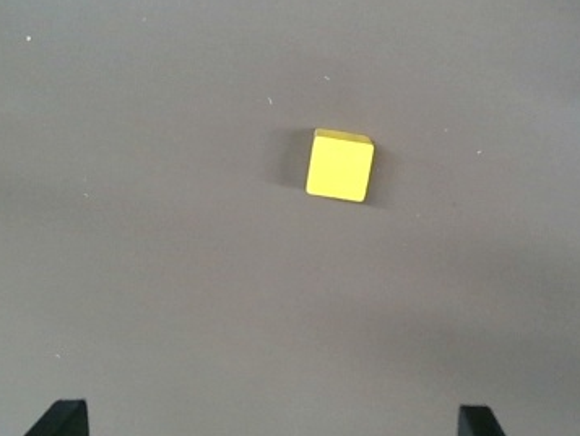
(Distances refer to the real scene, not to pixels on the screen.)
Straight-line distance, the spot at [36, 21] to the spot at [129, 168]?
Straight line: 15.1 cm.
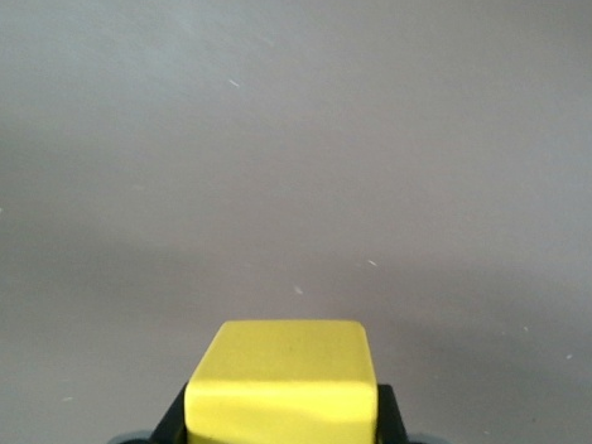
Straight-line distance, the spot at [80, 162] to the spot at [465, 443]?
Straight line: 33.3 cm.
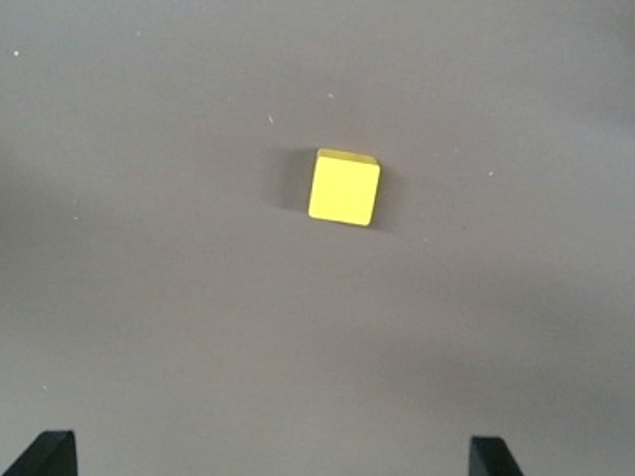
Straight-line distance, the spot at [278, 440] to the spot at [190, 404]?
Straight line: 9.1 cm.
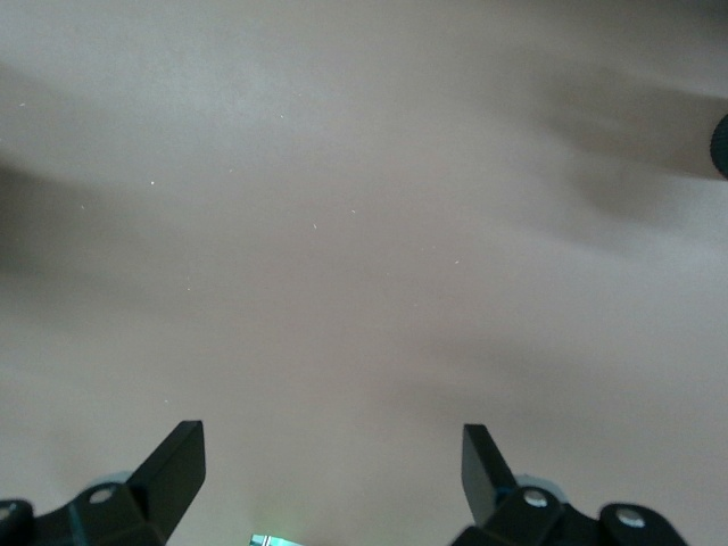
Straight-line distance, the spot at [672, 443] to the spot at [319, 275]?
Straight line: 55.6 cm.
